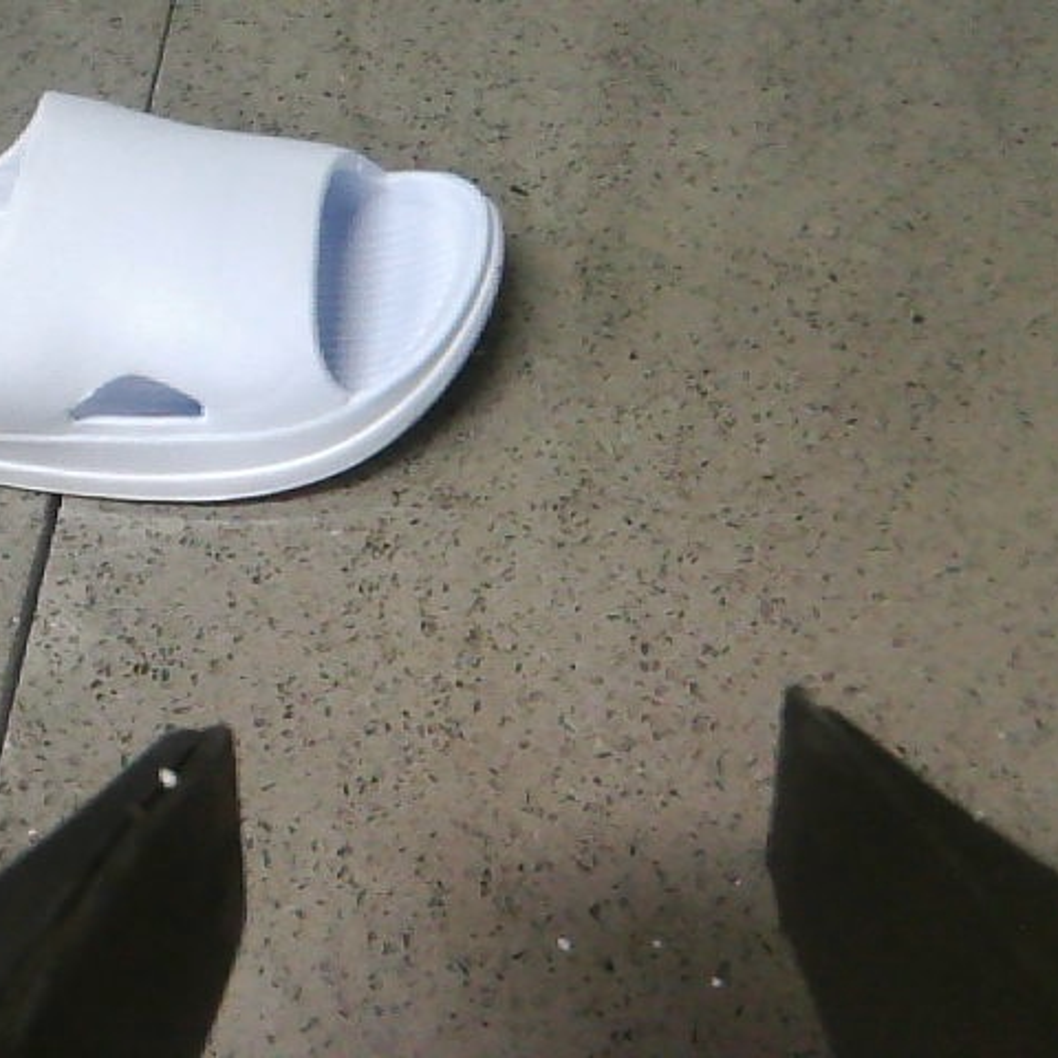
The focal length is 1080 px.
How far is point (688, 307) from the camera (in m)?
0.319
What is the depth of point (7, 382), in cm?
25.8
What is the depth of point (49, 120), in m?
0.274
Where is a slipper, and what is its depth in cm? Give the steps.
Position in the image: (150, 307)
Endpoints: (111, 496), (154, 117)
Size in the image = √((154 − 111)² + (496 − 117)²) = 381 px
Real size ≈ 9.9 cm
Depth = focal length × real size / size in the image = 1080 × 9.9 / 381 = 28.1 cm
